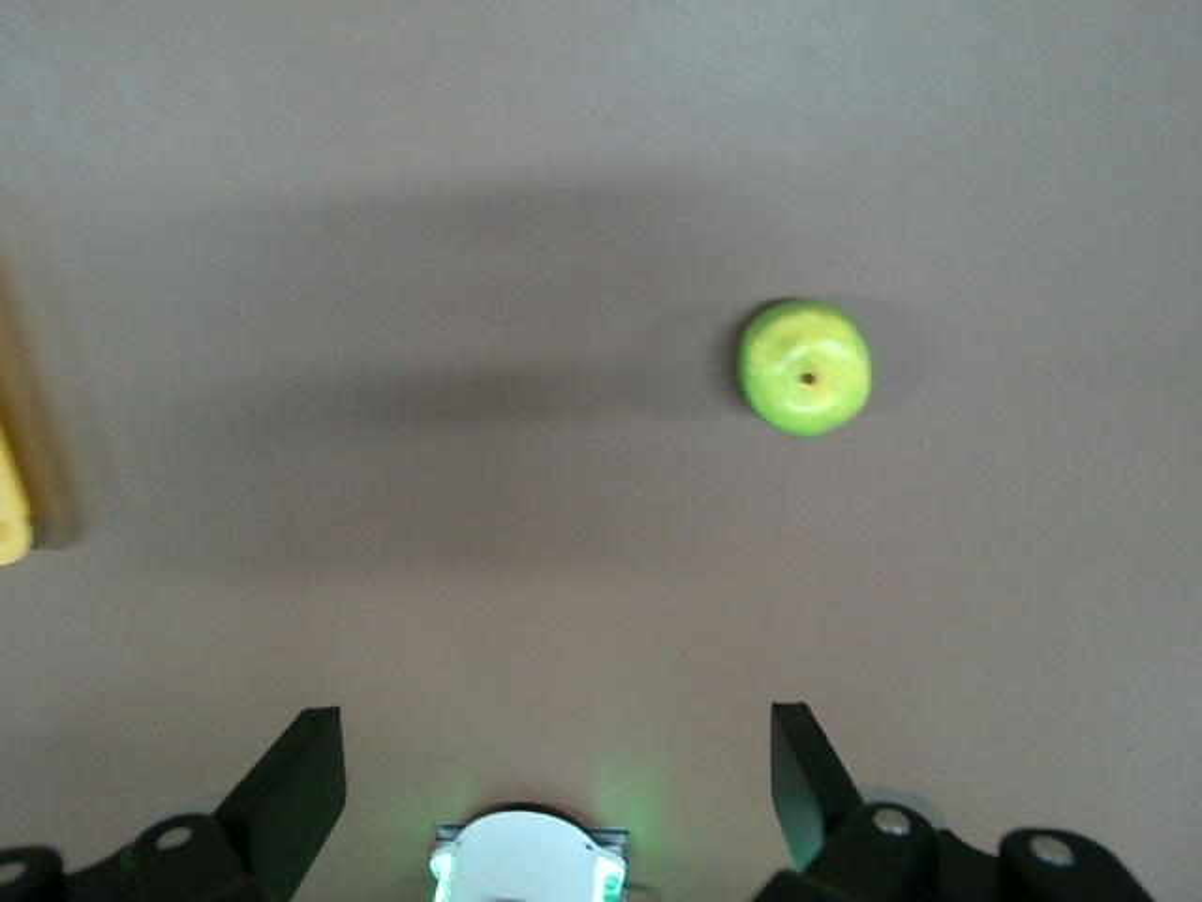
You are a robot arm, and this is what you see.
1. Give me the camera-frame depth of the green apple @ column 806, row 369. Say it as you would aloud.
forty-three centimetres
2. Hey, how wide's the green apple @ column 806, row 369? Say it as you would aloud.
eight centimetres
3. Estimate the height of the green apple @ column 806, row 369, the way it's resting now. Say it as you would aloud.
six centimetres
